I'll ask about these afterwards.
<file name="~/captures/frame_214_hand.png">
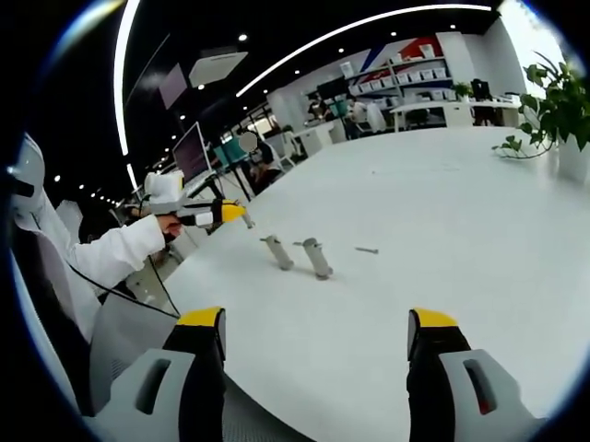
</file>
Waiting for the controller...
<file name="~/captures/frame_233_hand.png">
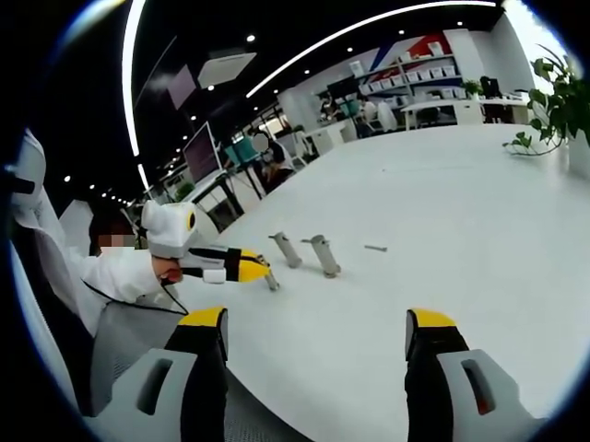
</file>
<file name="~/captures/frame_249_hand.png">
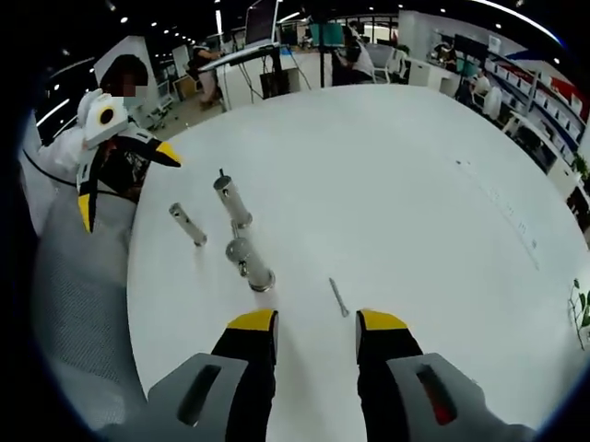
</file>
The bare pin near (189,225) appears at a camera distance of 18 centimetres.
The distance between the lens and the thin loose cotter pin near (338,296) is 17 centimetres.
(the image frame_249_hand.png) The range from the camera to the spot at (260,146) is 32 centimetres.
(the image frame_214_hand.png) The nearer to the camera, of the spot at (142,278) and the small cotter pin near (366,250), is the small cotter pin near (366,250).
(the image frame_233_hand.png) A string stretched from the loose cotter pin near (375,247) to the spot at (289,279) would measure 15 centimetres.
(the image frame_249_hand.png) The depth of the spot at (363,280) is 17 centimetres.
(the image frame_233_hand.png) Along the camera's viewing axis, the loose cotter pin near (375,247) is 29 centimetres out.
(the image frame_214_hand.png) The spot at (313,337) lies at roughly 20 centimetres from the camera.
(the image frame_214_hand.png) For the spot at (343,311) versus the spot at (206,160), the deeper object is the spot at (206,160).
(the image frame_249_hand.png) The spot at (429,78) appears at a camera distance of 192 centimetres.
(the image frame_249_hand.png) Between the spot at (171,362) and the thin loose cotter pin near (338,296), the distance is 19 centimetres.
